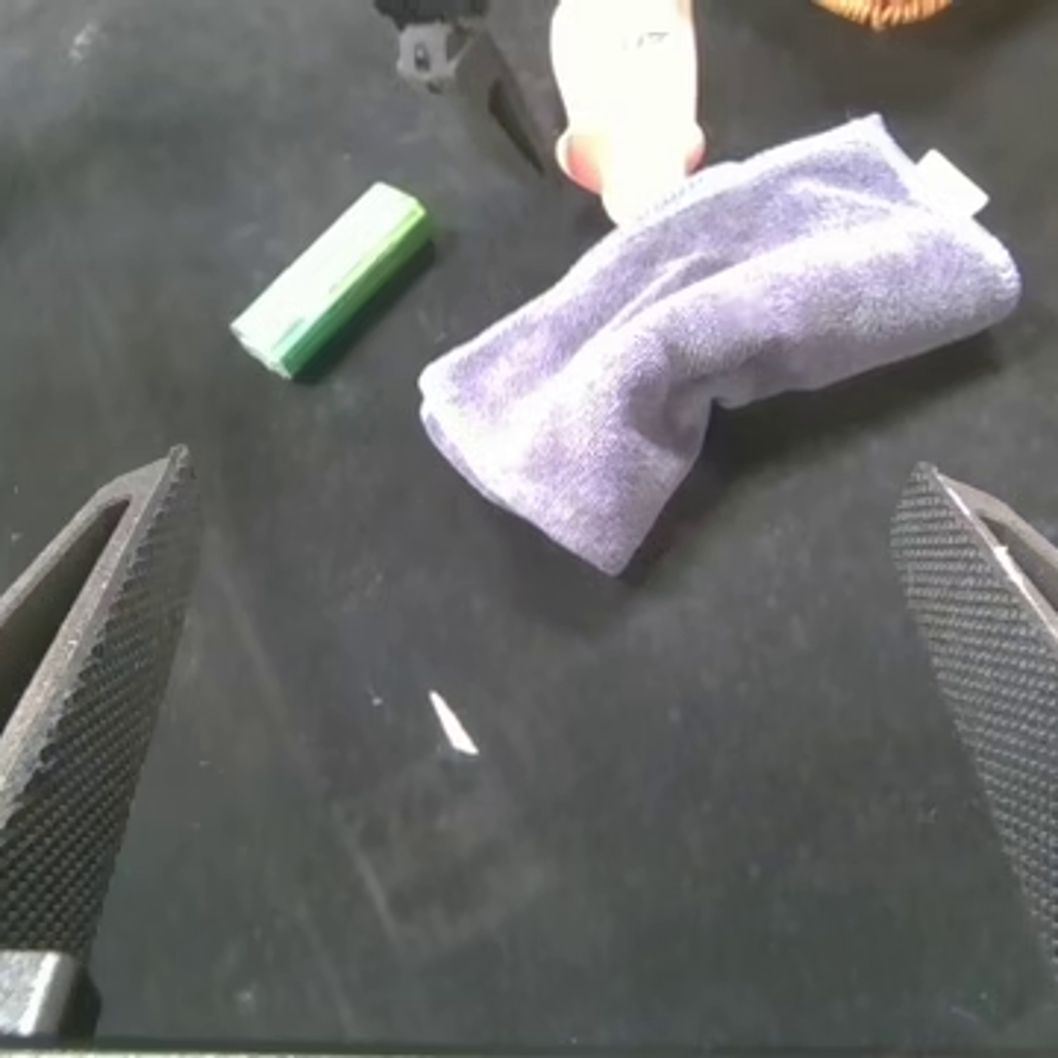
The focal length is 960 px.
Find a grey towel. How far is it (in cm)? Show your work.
Position in the image: (797, 274)
Edges: (483, 489), (927, 196)
Apparent size = sqrt((927 - 483)^2 + (489 - 196)^2) = 532 px
Real size: about 16.0 cm
Distance from the camera = focal length * real size / apparent size = 960 * 16.0 / 532 = 28.9 cm
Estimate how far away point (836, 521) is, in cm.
27.6
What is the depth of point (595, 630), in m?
0.280
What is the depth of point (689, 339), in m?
0.262
